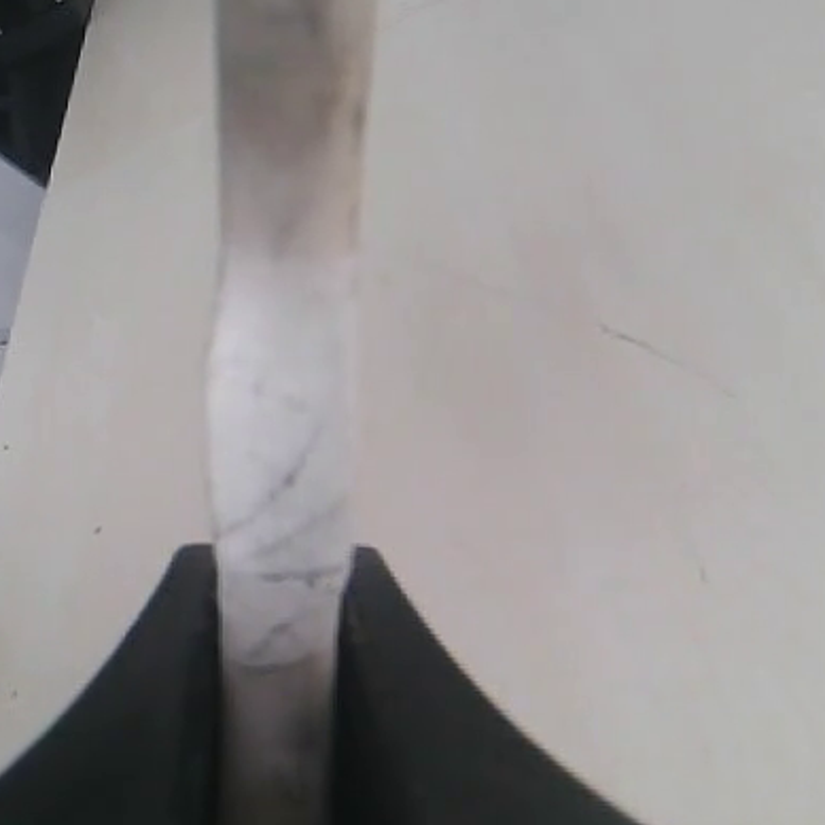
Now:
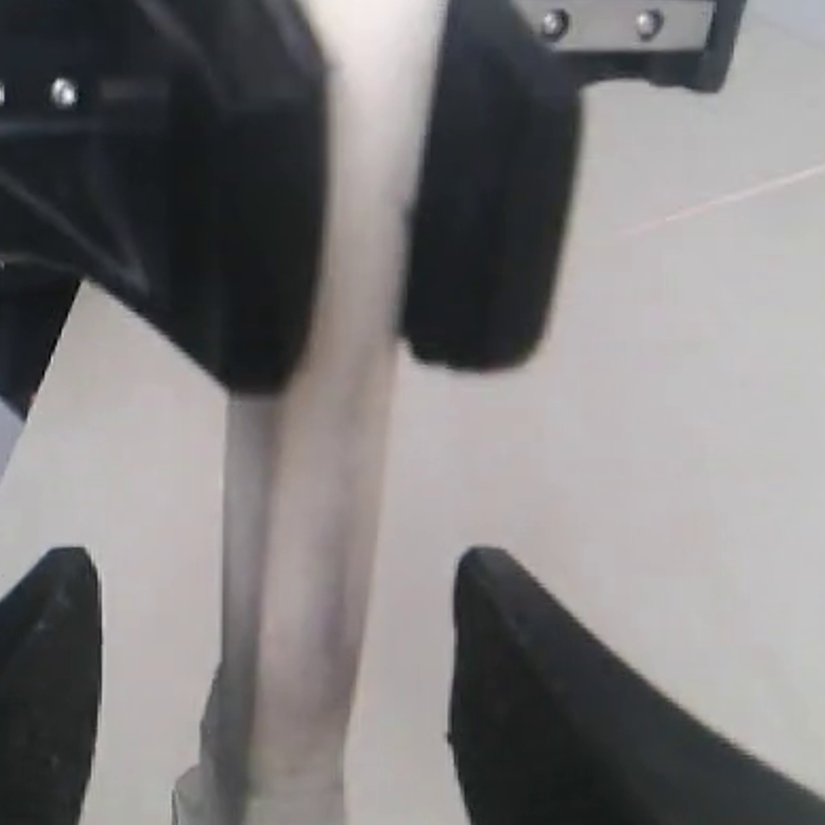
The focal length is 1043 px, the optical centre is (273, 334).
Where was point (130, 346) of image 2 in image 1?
[139, 94]
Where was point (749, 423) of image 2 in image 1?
[793, 61]
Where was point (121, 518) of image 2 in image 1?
[151, 262]
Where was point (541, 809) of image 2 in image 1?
on the gripper
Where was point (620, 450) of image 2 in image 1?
[654, 113]
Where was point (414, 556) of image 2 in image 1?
[444, 253]
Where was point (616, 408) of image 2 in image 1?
[648, 70]
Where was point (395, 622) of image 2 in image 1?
[429, 318]
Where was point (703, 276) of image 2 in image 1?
out of view
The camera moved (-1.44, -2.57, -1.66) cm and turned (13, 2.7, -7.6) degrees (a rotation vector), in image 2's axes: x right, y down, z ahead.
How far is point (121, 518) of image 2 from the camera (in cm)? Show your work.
Match in image 1: (151, 262)
Lens distortion: small
Corrected for the turn = (151, 262) rotated by (-13, -2.7, 7.6) degrees = (94, 481)
Parallax in y = 481 − 518 = -37 px
Pixels from centre = 481 − 334 = 147 px
Depth = (focal length × move down − pixels from centre × move ahead) / parallax = (1043 × (-2.57) − 147 × (-1.66)) / (-37) = (-2680.51 − (-244.02)) / (-37) = -2436.49 / (-37) = 65.9 cm
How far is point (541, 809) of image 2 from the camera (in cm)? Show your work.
Match in image 1: it moves with the camera, so can't triangulate
Depth ≈ 8.7 cm
